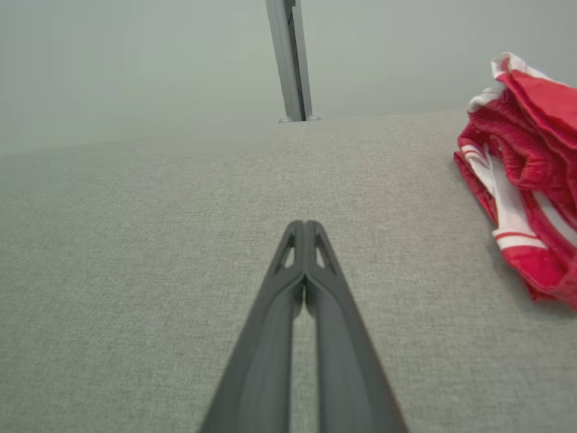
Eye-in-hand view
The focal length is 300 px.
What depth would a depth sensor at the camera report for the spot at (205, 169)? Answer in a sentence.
From the viewpoint of this photo, the spot at (205, 169) is 32.8 cm away.
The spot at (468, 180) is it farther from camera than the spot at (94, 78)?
no
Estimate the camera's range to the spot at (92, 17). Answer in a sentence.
The spot at (92, 17) has a depth from the camera of 62.6 cm.
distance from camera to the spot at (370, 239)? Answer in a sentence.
Seen from the camera, the spot at (370, 239) lies at a depth of 21.3 cm.
